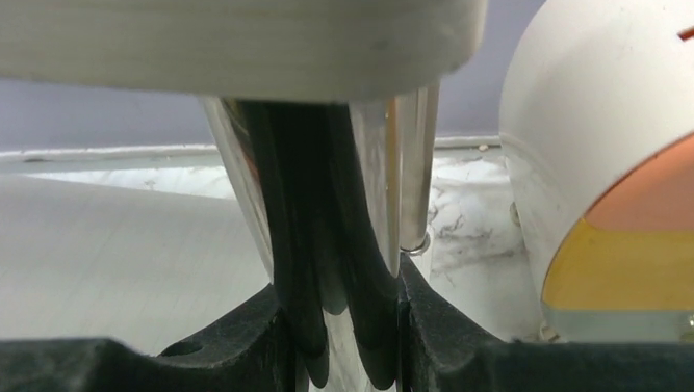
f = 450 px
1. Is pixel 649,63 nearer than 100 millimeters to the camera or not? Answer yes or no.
no
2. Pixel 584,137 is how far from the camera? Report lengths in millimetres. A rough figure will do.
225
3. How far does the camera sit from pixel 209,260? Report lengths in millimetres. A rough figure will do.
348
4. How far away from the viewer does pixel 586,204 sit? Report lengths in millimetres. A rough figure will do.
211
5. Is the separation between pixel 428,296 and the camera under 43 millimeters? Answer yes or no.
no
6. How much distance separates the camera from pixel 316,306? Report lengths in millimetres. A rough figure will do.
95
